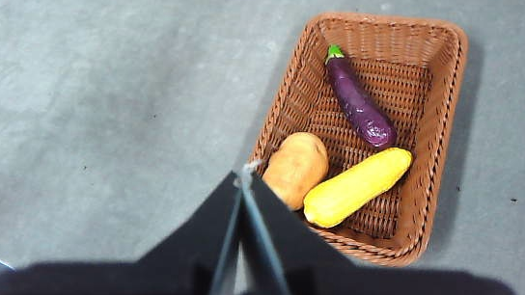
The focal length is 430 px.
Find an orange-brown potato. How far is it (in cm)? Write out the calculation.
Position in the image: (296, 167)
Edges: (277, 151), (318, 183)
Size in pixels = √((318 - 277)² + (183 - 151)²) = 52 px
True size ≈ 5.4 cm
Depth = focal length · true size / size in pixels = 430 · 5.4 / 52 = 44.7 cm
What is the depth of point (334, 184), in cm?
44.0
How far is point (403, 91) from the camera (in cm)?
53.5
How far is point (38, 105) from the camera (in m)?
0.713
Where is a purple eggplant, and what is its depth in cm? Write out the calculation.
Position in the image: (360, 103)
Edges: (342, 108), (365, 92)
Size in pixels = √((365 - 342)² + (108 - 92)²) = 28 px
True size ≈ 3.2 cm
Depth = focal length · true size / size in pixels = 430 · 3.2 / 28 = 49.1 cm
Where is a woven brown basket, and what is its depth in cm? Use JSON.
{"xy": [443, 77], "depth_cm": 49.2}
